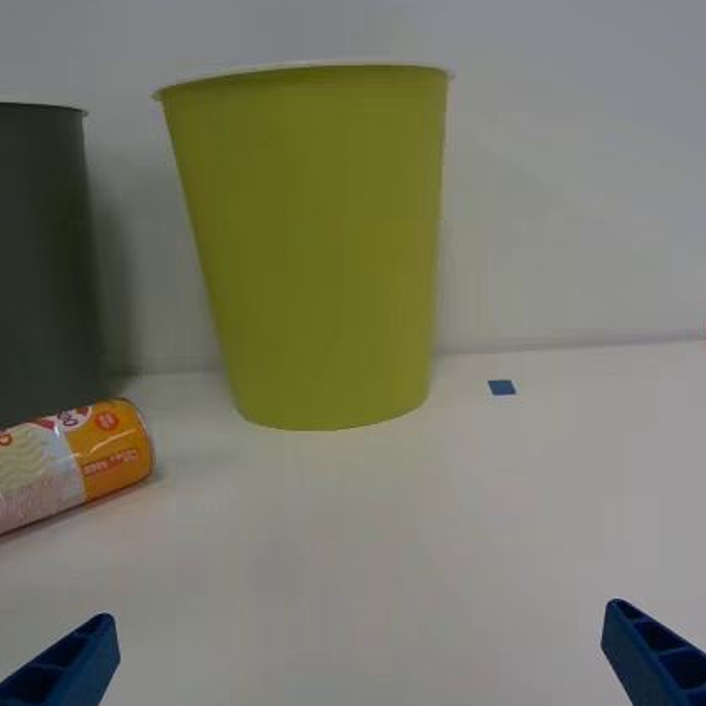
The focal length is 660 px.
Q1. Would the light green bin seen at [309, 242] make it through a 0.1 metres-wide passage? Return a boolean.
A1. false

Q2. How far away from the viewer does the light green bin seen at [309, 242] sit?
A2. 41.2 centimetres

